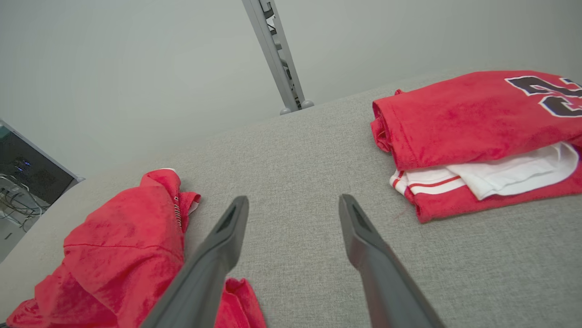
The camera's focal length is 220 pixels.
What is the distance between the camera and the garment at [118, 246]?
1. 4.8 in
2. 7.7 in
2
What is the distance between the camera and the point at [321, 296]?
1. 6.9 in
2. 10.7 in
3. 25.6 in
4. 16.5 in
1
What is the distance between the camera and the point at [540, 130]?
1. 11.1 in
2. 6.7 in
2
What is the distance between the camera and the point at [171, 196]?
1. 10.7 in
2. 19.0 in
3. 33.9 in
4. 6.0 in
1
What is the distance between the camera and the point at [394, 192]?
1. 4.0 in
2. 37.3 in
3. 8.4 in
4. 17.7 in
3
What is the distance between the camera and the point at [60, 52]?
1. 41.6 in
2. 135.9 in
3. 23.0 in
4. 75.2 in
3
